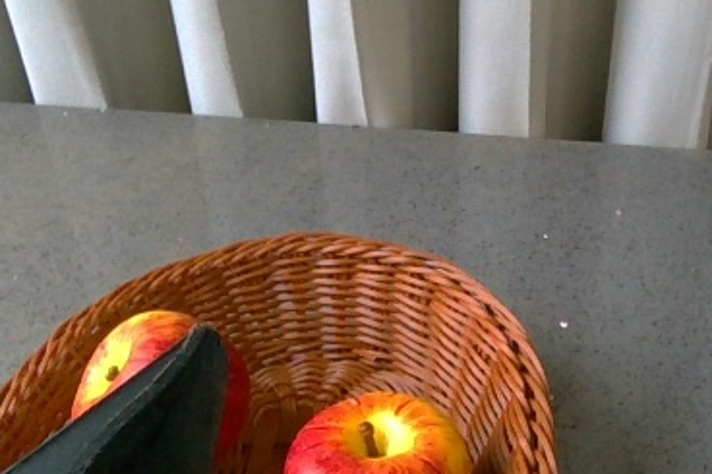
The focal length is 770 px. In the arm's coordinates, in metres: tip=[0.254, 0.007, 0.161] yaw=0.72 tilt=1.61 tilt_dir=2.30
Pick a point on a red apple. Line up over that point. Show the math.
Red apple: pixel (378, 467)
Spot straight below the gripper: below the picture
Offset right in the picture ≈ -0.035 m
Offset up in the picture ≈ 0.120 m
Picture right, in the arm's axes = (cos(yaw), sin(yaw)) = (cos(0.72), sin(0.72)) = (0.752, 0.659)
Picture up, in the arm's axes = (-sin(yaw), cos(yaw)) = (-0.659, 0.752)
Move = offset right × picture right + offset up × picture up = -0.035 × (0.752, 0.659) + 0.120 × (-0.659, 0.752) = (-0.105, 0.067) m
Target = tip + move = (0.254, 0.007) + (-0.105, 0.067) = (0.149, 0.074) m
Length of the move = √((-0.105)² + 0.067²) = 0.125 m
Lined up before moving (within 0.02 m)? 0.125 ≥ 0.02, so no
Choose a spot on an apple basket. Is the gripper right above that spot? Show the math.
Apple basket: pixel (331, 316)
Spot straight below the gripper: below the picture
Offset right in the picture ≈ -0.076 m
Offset up in the picture ≈ 0.267 m
Picture right, in the arm's axes = (cos(yaw), sin(yaw)) = (cos(0.72), sin(0.72)) = (0.752, 0.659)
Picture up, in the arm's axes = (-sin(yaw), cos(yaw)) = (-0.659, 0.752)
Move = offset right × picture right + offset up × picture up = -0.076 × (0.752, 0.659) + 0.267 × (-0.659, 0.752) = (-0.233, 0.151) m
Target = tip + move = (0.254, 0.007) + (-0.233, 0.151) = (0.021, 0.158) m
Length of the move = √((-0.233)² + 0.151²) = 0.278 m
Lined up (within 0.02 m)? 0.278 ≥ 0.02, so no
